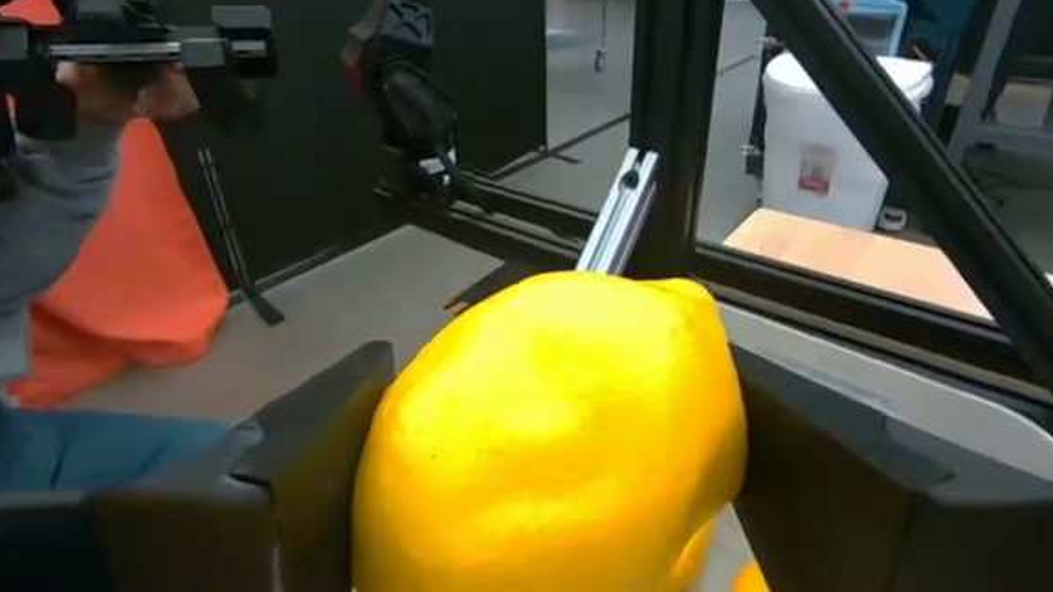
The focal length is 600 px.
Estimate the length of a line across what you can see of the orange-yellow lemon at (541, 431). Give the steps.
Actual size ≈ 5.3 cm
Endpoints: (369, 431), (745, 431)
Size in the image = 745 - 369 = 376 px
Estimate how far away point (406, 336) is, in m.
1.746
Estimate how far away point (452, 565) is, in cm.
6.7
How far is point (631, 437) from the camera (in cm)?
7.2
